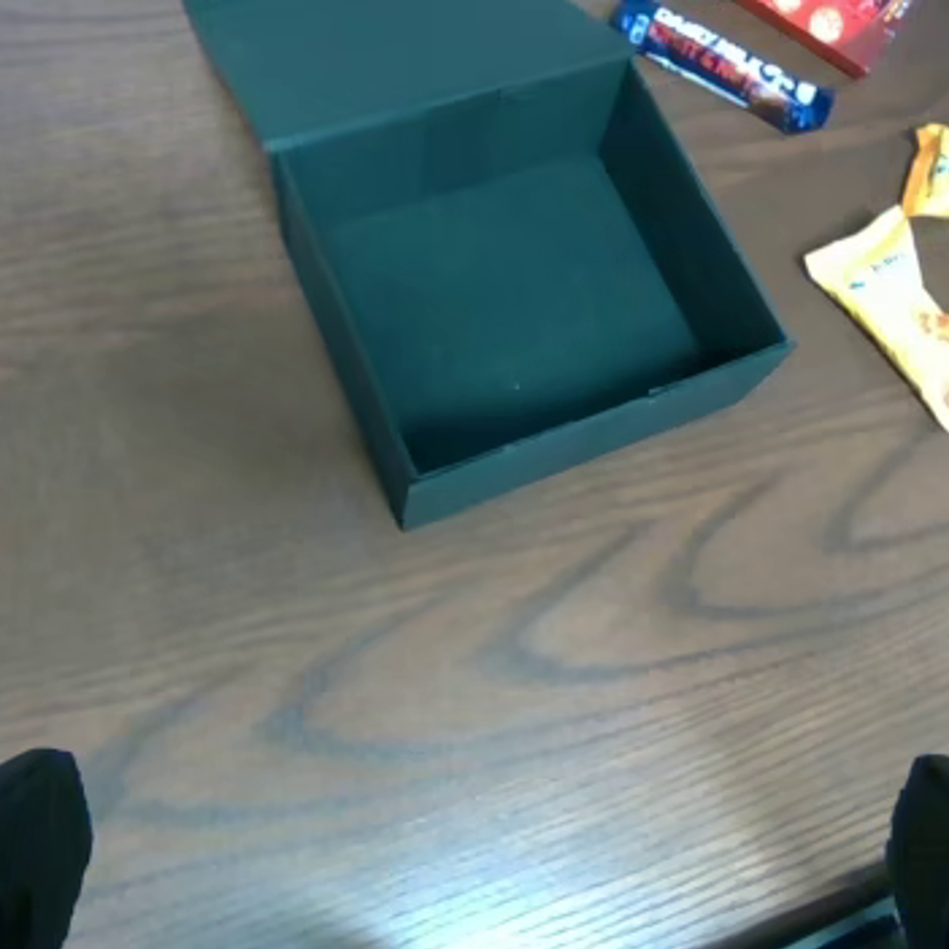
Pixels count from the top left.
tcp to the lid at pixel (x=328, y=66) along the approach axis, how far 43.0 centimeters.
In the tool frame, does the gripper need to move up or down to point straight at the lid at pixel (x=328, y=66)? Go up.
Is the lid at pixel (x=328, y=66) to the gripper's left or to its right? Should be left.
